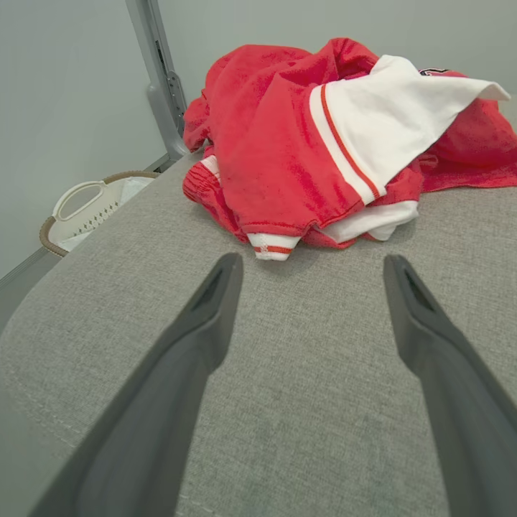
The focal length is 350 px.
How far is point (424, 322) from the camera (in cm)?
8.0
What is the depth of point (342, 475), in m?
0.147
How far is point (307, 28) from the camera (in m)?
0.691
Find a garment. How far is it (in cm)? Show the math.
Position in the image: (303, 137)
Edges: (194, 165), (498, 109)
Span in the image = √((498 − 194)² + (165 − 109)²) = 309 px
Real span ≈ 20.8 cm
Distance from the camera = focal length × real span ÷ span in the image = 350 × 20.8 ÷ 309 = 23.6 cm
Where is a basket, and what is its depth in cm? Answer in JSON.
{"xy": [86, 204], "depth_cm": 67.4}
